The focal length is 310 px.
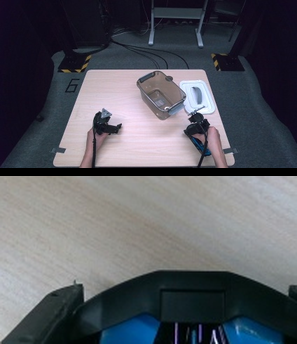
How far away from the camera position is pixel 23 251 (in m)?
0.121

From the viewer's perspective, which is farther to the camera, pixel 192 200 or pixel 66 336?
pixel 192 200

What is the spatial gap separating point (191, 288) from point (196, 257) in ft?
0.154

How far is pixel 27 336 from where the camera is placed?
66mm

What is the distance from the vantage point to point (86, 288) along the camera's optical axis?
0.386 feet

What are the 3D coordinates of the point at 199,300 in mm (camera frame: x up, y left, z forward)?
(-9, -12, 70)

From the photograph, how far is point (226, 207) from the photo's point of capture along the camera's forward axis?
0.118m

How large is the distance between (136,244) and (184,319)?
2.10 inches

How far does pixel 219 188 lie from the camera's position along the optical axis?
0.119 m

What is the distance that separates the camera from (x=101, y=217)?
121 millimetres

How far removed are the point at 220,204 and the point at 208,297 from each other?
0.058m

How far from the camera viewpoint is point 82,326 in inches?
2.94

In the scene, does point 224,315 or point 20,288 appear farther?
point 20,288

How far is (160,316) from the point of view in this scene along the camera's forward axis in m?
0.071

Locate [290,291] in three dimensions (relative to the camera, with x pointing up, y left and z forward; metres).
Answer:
(-0.012, -0.052, 0.109)

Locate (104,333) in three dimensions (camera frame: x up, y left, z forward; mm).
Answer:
(-18, 11, 73)

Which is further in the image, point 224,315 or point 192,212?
point 192,212

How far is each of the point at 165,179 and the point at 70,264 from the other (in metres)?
0.050

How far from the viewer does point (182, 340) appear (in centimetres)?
7.4

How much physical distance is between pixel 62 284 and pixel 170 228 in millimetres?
47
